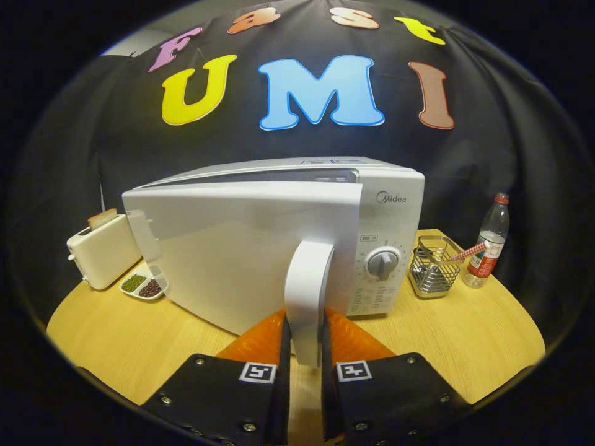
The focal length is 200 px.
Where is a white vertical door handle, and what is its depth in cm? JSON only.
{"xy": [308, 291], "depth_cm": 10.5}
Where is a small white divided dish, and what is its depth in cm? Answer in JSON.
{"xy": [140, 282], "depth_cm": 34.8}
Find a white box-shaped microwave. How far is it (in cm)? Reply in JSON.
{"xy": [387, 186], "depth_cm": 17.8}
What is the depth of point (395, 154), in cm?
48.6
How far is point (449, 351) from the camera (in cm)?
18.5
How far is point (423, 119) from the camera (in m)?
0.422
